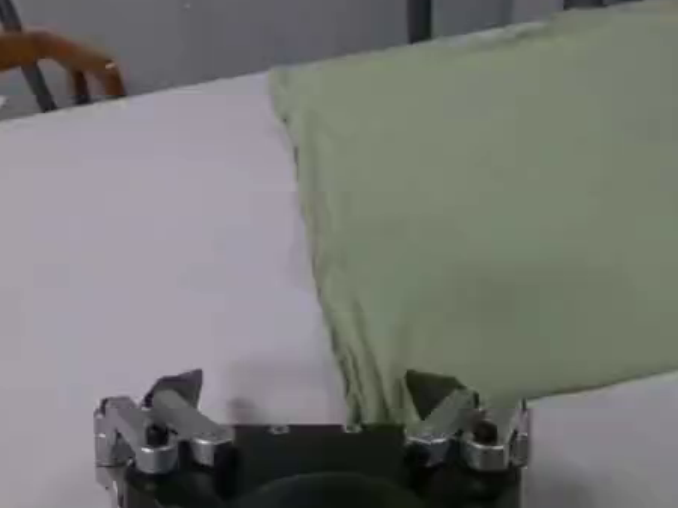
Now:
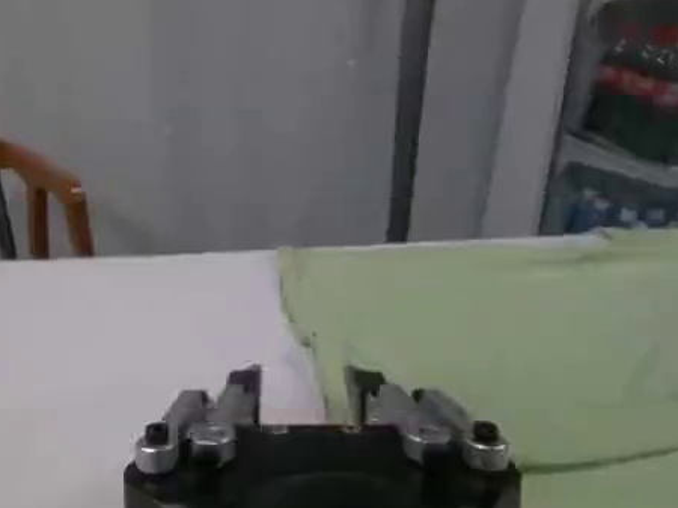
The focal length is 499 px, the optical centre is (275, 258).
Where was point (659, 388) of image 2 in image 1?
[537, 114]
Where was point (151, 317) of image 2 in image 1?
[179, 125]
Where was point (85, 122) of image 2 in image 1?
[105, 3]
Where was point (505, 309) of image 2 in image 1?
[443, 84]
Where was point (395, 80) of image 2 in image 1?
out of view
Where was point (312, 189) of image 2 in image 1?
[331, 38]
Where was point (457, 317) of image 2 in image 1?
[403, 93]
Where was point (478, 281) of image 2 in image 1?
[428, 68]
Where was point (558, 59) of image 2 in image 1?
out of view
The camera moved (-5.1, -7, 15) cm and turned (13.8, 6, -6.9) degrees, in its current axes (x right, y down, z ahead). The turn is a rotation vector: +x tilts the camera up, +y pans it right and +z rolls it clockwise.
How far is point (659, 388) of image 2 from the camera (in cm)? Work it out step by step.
In image 1: (537, 114)
Lens distortion: small
Corrected for the turn = (537, 114) rotated by (-13.8, -6, 6.9) degrees = (474, 268)
Shift in x = 474 - 659 = -185 px
Pixels from centre = 474 - 275 = 199 px
Depth = (focal length · move right - pixels from centre · move ahead) / shift = (499 · (-5.1) - 199 · 15) / (-185) = (-2544.9 - 2985) / (-185) = -5529.9 / (-185) = 29.9 cm
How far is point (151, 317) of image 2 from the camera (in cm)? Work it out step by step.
In image 1: (179, 125)
Lens distortion: small
Corrected for the turn = (179, 125) rotated by (-13.8, -6, 6.9) degrees = (137, 233)
Shift in y = 233 - 317 = -84 px
Pixels from centre = 233 - 258 = -25 px
Depth = (focal length · move down - pixels from centre · move ahead) / shift = (499 · (-7) - (-25) · 15) / (-84) = (-3493 - (-375)) / (-84) = -3118 / (-84) = 37.1 cm
